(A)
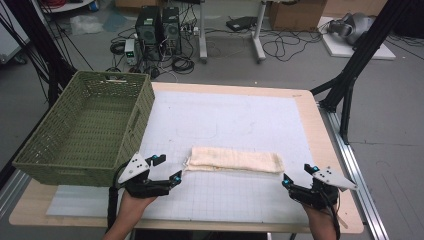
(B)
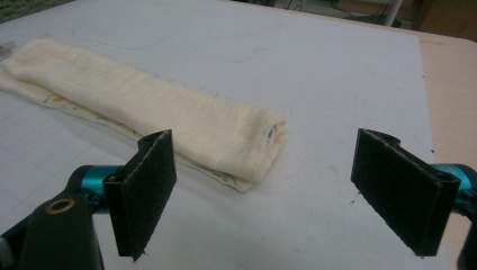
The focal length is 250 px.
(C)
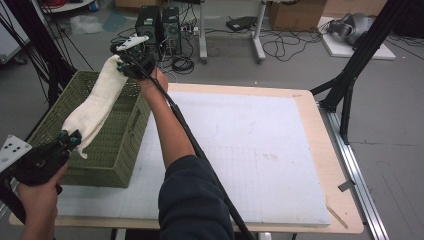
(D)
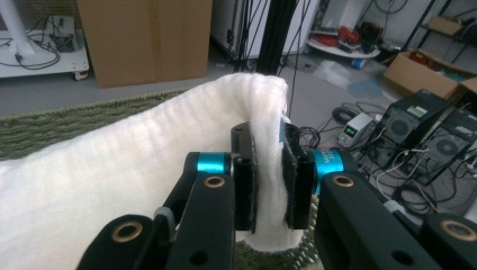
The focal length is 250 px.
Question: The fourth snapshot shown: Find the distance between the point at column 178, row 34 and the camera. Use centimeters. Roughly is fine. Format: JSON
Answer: {"answer_cm": 165}

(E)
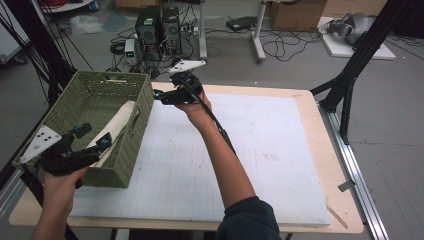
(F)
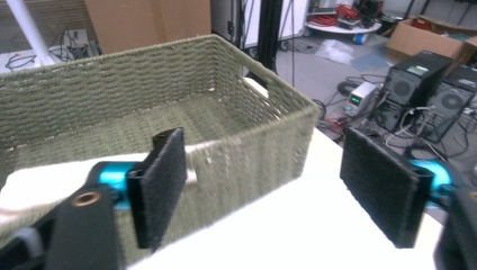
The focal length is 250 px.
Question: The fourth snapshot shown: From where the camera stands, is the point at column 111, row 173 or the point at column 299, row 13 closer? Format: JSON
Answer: {"answer": "point at column 111, row 173"}

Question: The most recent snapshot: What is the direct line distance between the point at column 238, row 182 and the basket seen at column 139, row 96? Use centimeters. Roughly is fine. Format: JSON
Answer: {"answer_cm": 26}

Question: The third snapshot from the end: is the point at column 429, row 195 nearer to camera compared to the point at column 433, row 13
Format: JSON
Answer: {"answer": true}

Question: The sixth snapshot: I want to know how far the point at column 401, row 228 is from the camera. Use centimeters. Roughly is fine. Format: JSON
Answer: {"answer_cm": 7}

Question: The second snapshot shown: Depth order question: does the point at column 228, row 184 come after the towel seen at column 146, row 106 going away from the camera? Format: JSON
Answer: {"answer": false}

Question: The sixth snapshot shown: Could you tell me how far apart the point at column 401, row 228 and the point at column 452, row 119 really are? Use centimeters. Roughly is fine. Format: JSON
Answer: {"answer_cm": 162}

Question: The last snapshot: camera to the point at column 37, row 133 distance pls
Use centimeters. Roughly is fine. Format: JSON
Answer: {"answer_cm": 37}

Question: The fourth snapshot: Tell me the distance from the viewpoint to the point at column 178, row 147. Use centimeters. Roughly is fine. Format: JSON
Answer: {"answer_cm": 15}

